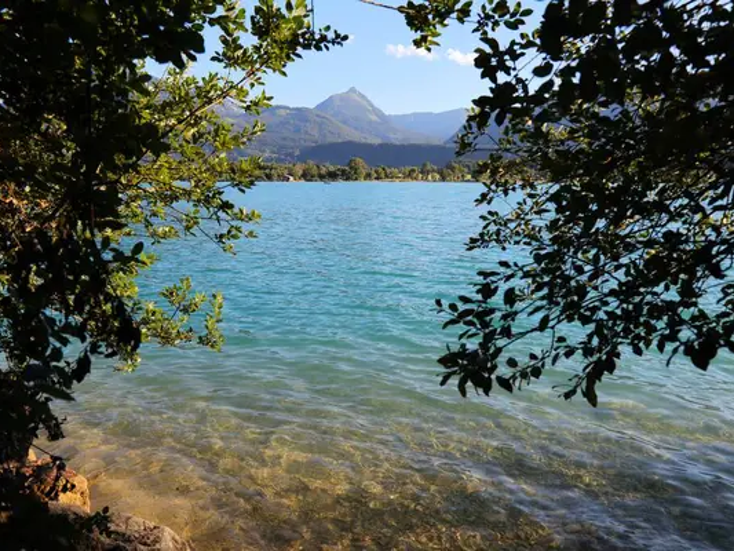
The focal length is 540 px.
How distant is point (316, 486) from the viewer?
893 cm

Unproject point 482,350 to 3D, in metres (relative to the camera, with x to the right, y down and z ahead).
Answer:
(0.73, 0.47, 3.41)

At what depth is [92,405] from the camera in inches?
475

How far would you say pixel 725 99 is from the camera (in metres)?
2.43

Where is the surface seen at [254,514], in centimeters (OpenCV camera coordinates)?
(-170, 360, 806)

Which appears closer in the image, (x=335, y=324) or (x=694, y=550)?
(x=694, y=550)

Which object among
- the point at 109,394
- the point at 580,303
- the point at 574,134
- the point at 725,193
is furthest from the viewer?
the point at 109,394

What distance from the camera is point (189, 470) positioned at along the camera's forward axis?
9.35 meters

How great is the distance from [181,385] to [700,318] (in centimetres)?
1249

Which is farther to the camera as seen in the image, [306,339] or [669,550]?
[306,339]

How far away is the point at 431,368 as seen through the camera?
1514 cm

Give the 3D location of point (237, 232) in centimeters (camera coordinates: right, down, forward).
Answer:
(-158, -53, 651)

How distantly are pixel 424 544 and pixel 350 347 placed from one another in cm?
995

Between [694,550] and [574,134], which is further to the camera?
[694,550]

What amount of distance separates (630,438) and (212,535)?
8317 millimetres

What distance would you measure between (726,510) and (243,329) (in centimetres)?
1468

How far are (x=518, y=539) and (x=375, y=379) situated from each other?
699 cm

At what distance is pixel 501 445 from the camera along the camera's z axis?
34.8 ft

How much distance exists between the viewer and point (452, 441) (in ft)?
35.3

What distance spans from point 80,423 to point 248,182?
803cm

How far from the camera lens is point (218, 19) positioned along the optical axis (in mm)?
3536

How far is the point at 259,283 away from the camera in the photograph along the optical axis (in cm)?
2796

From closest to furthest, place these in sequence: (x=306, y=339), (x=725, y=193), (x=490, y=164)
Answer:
(x=725, y=193) → (x=490, y=164) → (x=306, y=339)
